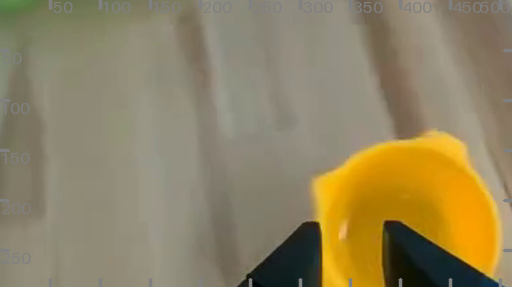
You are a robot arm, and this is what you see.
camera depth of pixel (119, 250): 226 mm
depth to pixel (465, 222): 172 mm
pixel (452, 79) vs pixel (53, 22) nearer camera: Pixel (452, 79)
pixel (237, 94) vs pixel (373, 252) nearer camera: Pixel (373, 252)
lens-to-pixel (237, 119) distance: 243 mm
